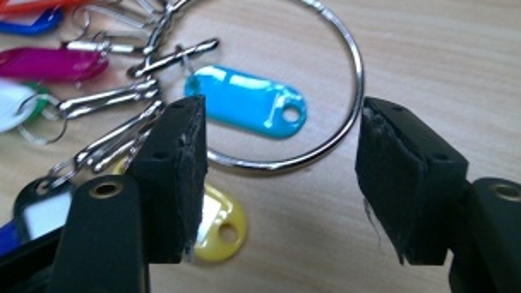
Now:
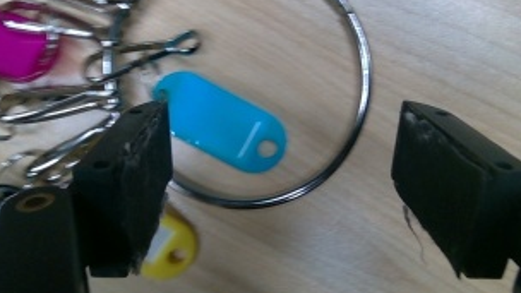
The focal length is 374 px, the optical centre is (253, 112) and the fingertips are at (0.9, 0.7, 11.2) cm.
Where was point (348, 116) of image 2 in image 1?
[350, 80]
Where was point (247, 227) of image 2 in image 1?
[286, 191]
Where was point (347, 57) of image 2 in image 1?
[333, 40]
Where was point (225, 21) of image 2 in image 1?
[234, 32]
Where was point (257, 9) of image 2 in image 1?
[256, 22]
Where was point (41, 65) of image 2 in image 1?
[95, 70]
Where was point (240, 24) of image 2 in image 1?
[246, 33]
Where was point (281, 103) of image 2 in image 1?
[293, 78]
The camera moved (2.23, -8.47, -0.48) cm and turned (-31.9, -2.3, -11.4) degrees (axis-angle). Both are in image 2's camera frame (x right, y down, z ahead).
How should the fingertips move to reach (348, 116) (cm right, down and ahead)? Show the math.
Match in image 1: (350, 80)
Lens distortion: small
With the camera's turn undone = (350, 80) rotated by (31.9, 2.3, 11.4) degrees = (420, -138)
Parallax in y = -138 − 116 = -254 px
Pixels from centre = -138 − 112 = -250 px
Depth = (focal length × move down − pixels from centre × move ahead) ÷ parallax = (374 × (-8.47) − (-250) × (-0.48)) ÷ (-254) = (-3167.78 − 120) ÷ (-254) = -3287.78 ÷ (-254) = 12.9 cm
Right of the camera = (x − centre x) × depth ÷ focal length = (348 − 253) × 12.9 ÷ 374 = 3.3 cm
Down from the camera = (y − centre y) × depth ÷ focal length = (116 − 112) × 12.9 ÷ 374 = 0.1 cm
Offset = (right, down, depth) − fingertips = (3.3, 0.1, 12.9) − (0.9, 0.7, 11.2) = (2.4, -0.6, 1.7) cm
Between the fingers? no
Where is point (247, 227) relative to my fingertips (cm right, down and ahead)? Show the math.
Match in image 1: (286, 191)
Lens distortion: small
With the camera's turn undone = (286, 191) rotated by (31.9, 2.3, 11.4) degrees = (308, -16)
Parallax in y = -16 − 227 = -243 px
Pixels from centre = -16 − 112 = -128 px
Depth = (focal length × move down − pixels from centre × move ahead) ÷ parallax = (374 × (-8.47) − (-128) × (-0.48)) ÷ (-243) = (-3167.78 − 61.44) ÷ (-243) = -3229.22 ÷ (-243) = 13.3 cm
Right of the camera = (x − centre x) × depth ÷ focal length = (247 − 253) × 13.3 ÷ 374 = -0.2 cm
Down from the camera = (y − centre y) × depth ÷ focal length = (227 − 112) × 13.3 ÷ 374 = 4.1 cm
Offset = (right, down, depth) − fingertips = (-0.2, 4.1, 13.3) − (0.9, 0.7, 11.2) = (-1.1, 3.4, 2.1) cm
Between the fingers? no
